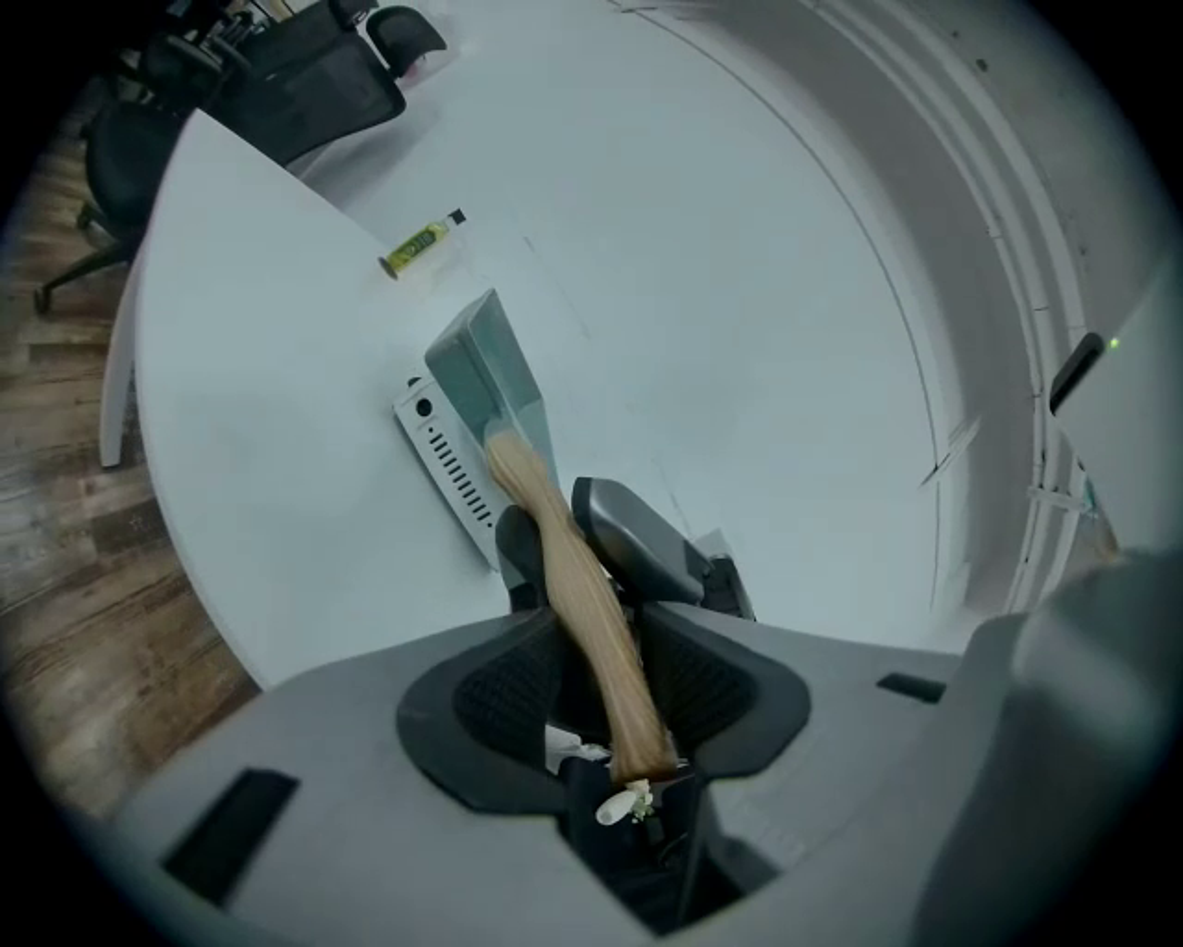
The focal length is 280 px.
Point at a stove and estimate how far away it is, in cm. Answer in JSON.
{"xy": [439, 467], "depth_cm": 32.7}
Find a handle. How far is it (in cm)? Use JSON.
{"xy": [581, 594], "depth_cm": 10.2}
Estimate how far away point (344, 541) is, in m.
0.185
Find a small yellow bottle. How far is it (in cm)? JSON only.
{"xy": [424, 243], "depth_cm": 51.4}
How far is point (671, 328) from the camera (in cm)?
62.1
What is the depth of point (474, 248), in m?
0.583
